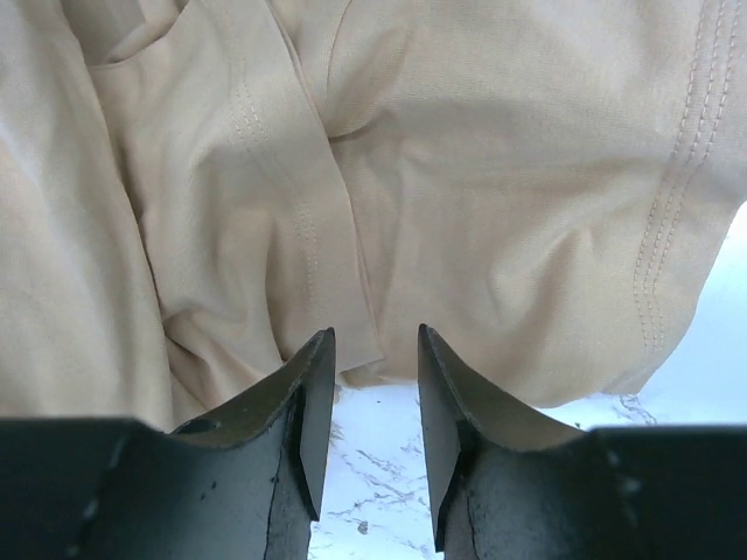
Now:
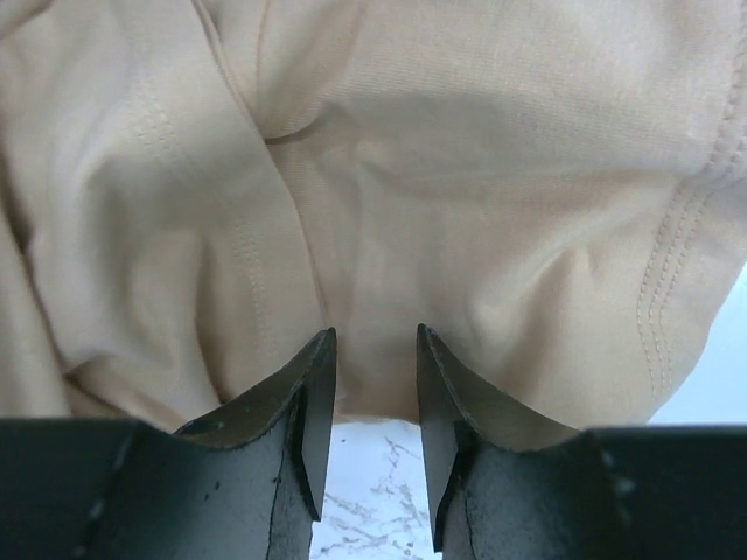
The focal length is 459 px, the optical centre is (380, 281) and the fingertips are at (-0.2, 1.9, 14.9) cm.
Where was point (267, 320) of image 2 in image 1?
[318, 289]
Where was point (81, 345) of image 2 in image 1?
[178, 298]
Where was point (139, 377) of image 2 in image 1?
[217, 328]
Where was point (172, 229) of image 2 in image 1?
[253, 207]
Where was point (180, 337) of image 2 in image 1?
[253, 296]
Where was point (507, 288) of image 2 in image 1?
[522, 261]
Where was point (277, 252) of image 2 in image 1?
[333, 230]
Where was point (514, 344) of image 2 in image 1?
[527, 309]
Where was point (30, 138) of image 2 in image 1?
[147, 134]
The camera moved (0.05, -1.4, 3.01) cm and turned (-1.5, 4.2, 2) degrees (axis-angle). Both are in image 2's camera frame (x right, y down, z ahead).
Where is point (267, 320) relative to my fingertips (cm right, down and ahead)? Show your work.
In image 1: (318, 289)
Lens distortion: small
Corrected for the turn = (318, 289) rotated by (1.5, -4.2, -2) degrees = (283, 280)
Disparity in y = 280 − 320 = -40 px
Pixels from centre = 280 − 281 = -1 px
Depth = (focal length × move down − pixels from centre × move ahead) / disparity = (459 × (-1.4) − (-1) × 3.01) / (-40) = (-642.6 − (-3.01)) / (-40) = -639.59 / (-40) = 16.0 cm
Right of the camera = (x − centre x) × depth / focal length = (267 − 380) × 16.0 / 459 = -3.9 cm
Down from the camera = (y − centre y) × depth / focal length = (320 − 281) × 16.0 / 459 = 1.4 cm
Offset = (right, down, depth) − fingertips = (-3.9, 1.4, 16.0) − (-0.2, 1.9, 14.9) = (-3.7, -0.5, 1.1) cm
Between the fingers? maybe
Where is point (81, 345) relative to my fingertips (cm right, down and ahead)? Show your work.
In image 1: (178, 298)
Lens distortion: small
Corrected for the turn = (178, 298) rotated by (1.5, -4.2, -2) degrees = (137, 294)
Disparity in x = 137 − 81 = 56 px
Pixels from centre = 137 − 380 = -243 px
Depth = (focal length × move right − pixels from centre × move ahead) / disparity = (459 × 0.05 − (-243) × 3.01) / 56 = (22.95 − (-731.43)) / 56 = 754.38 / 56 = 13.5 cm
Right of the camera = (x − centre x) × depth / focal length = (81 − 380) × 13.5 / 459 = -8.8 cm
Down from the camera = (y − centre y) × depth / focal length = (345 − 281) × 13.5 / 459 = 1.9 cm
Offset = (right, down, depth) − fingertips = (-8.8, 1.9, 13.5) − (-0.2, 1.9, 14.9) = (-8.6, 0.0, -1.4) cm
Between the fingers? no
